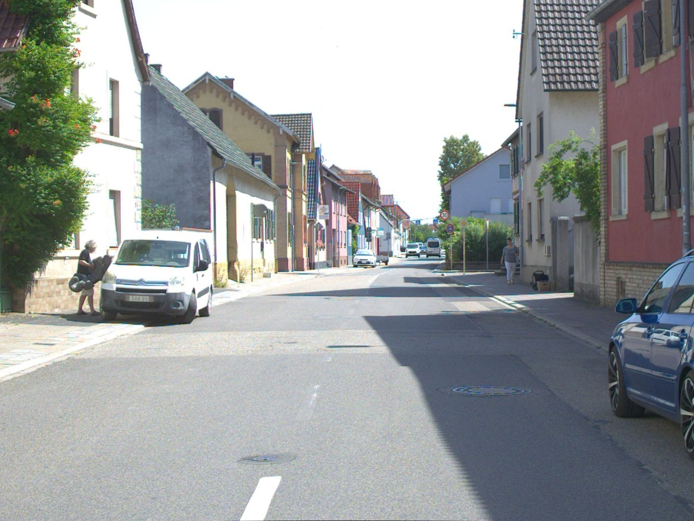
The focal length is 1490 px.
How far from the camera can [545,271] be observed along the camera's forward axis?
161 ft

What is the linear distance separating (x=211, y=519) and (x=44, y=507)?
112 centimetres

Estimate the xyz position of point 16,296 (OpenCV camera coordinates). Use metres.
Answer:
(-6.48, 0.70, 29.10)

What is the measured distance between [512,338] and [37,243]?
11.3 m

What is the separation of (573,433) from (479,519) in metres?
3.67

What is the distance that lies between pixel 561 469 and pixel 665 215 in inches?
726

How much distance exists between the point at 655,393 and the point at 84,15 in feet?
69.6

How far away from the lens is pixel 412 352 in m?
19.5

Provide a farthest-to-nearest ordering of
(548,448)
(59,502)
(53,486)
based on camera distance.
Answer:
(548,448), (53,486), (59,502)

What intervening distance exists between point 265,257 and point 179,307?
3387 cm

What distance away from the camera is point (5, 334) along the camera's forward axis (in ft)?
76.2

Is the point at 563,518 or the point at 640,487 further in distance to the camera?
the point at 640,487

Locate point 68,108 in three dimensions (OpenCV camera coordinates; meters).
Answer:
(-5.47, -2.97, 29.14)

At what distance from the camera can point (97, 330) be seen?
966 inches

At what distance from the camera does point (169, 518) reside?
8.13 m

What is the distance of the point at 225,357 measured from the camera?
62.3 ft

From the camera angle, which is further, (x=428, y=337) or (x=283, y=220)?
(x=283, y=220)

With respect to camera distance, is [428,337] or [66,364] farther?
[428,337]

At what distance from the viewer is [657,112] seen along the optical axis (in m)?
28.3

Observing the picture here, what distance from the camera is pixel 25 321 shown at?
25.9 meters

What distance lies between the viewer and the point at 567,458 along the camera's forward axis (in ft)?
33.5

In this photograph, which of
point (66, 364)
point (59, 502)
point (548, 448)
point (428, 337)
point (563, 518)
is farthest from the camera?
point (428, 337)

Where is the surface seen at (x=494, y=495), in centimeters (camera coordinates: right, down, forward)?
(86, 136, 869)
